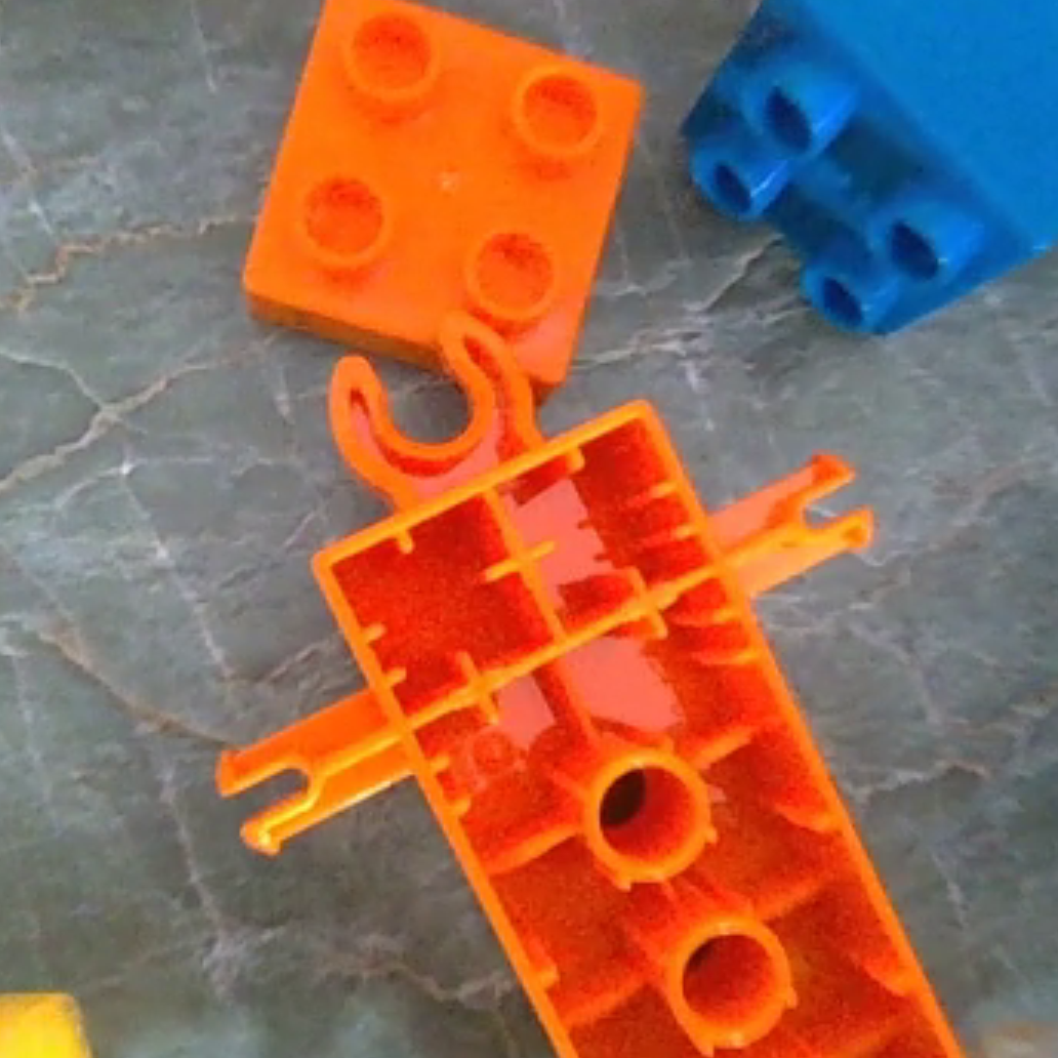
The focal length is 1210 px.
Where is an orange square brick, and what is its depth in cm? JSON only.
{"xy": [444, 170], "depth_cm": 11.4}
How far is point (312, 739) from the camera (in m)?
0.10
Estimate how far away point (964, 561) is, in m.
0.13
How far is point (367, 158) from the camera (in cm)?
11.2
